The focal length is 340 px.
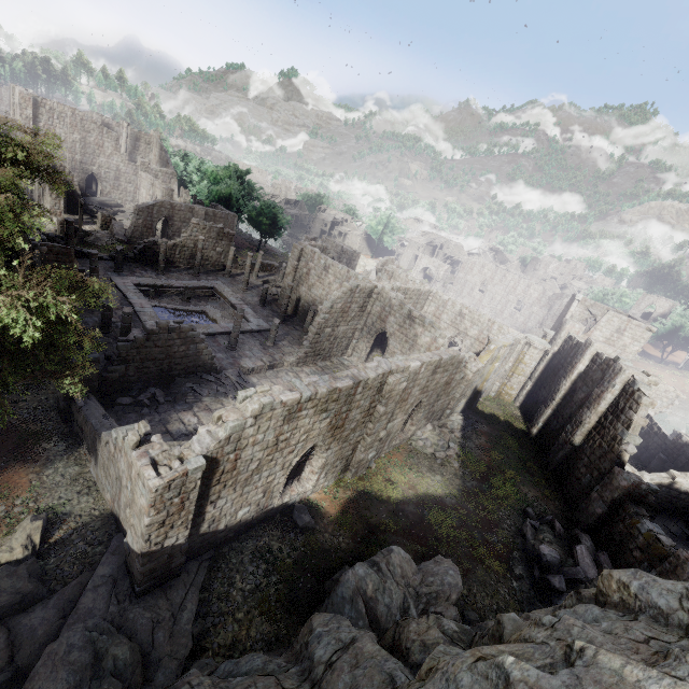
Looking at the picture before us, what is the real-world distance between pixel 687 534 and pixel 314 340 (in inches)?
1030

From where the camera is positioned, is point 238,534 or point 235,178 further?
point 235,178

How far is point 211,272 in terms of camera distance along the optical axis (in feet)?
123

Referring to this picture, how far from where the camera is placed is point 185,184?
65.7m

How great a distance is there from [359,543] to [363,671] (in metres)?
7.56

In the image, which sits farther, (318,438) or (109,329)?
(109,329)

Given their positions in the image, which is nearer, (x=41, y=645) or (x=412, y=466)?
(x=41, y=645)

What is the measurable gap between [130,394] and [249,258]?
20.4m

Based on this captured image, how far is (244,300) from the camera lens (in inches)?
1331

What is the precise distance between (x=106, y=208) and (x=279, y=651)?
57949 millimetres

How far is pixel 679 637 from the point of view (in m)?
5.86

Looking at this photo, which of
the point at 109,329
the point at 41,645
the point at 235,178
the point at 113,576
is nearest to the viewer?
the point at 41,645

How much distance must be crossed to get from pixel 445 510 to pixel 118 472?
1455cm

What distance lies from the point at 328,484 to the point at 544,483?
1411 centimetres

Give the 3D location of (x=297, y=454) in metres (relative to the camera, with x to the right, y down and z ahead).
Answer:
(-1.79, 4.22, 13.18)

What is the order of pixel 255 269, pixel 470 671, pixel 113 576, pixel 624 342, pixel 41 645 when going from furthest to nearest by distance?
pixel 255 269 > pixel 624 342 > pixel 113 576 > pixel 41 645 > pixel 470 671

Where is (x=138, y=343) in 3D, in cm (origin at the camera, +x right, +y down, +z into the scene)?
(-1007, -3, 1683)

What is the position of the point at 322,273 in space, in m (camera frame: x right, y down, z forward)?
(-2.05, -6.55, 32.00)

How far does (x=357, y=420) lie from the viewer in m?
15.1

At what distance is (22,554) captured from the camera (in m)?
10.7

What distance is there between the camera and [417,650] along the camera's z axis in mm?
7793

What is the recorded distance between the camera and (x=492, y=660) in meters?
5.02

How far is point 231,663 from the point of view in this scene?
7.89 m
